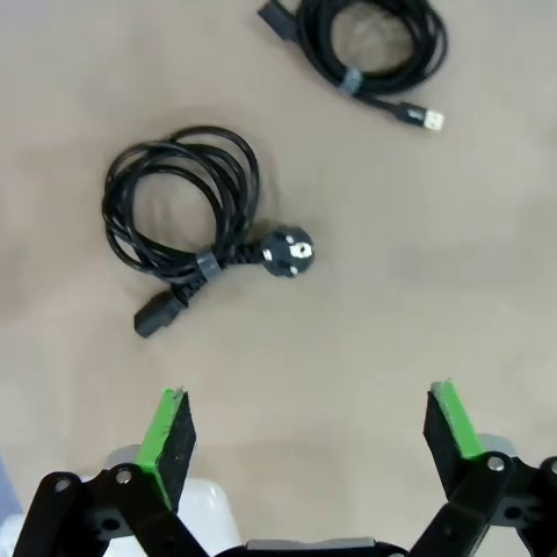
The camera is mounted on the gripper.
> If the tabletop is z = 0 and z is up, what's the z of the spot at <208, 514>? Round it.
5 centimetres
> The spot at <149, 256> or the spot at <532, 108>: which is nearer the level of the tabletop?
The spot at <532, 108>
